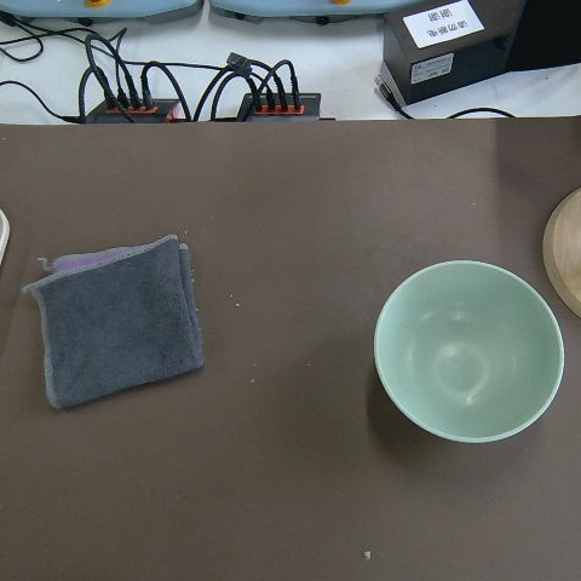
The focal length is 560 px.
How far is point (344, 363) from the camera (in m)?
0.454
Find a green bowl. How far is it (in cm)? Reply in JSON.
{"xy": [470, 354], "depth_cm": 44.2}
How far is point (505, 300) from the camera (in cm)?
42.7
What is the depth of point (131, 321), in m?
0.463
